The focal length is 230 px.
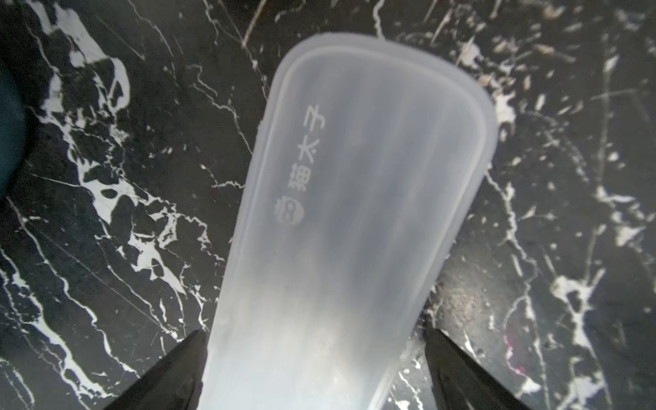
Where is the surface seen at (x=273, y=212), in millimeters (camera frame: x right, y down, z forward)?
(-20, 2, 104)

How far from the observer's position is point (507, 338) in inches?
3.81

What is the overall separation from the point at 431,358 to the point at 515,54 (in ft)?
0.357

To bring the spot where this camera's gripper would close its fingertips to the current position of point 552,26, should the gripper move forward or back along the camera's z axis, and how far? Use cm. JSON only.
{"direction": "back", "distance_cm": 1.8}

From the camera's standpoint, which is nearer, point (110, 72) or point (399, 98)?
point (399, 98)

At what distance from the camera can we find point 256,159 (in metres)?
0.102

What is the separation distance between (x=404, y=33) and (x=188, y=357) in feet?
0.435

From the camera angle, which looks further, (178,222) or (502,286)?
(178,222)

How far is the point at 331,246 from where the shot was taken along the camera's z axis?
0.103 meters

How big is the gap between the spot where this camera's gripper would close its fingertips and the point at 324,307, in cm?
1.5

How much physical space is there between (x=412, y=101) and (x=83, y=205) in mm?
172

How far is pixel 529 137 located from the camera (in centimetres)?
8.4

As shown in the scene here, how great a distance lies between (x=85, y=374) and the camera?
0.481 ft

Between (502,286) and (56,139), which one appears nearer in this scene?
(502,286)

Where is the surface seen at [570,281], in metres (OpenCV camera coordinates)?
(0.098, 0.027, 0.089)

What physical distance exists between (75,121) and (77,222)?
5.1cm

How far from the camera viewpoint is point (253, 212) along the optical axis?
10.5cm

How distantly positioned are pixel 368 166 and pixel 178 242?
0.328ft

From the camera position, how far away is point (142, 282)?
12.6 cm

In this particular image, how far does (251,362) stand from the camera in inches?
4.75

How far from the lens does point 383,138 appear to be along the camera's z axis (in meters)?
0.092

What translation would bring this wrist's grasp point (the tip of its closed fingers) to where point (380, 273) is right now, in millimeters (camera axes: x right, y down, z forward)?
(27, -23, 6)

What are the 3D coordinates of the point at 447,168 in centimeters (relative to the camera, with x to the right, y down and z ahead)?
(5.1, -1.4, 9.0)

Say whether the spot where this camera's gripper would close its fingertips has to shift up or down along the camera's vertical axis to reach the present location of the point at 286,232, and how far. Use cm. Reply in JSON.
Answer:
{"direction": "up", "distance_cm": 4.0}

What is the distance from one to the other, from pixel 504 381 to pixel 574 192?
7.9cm
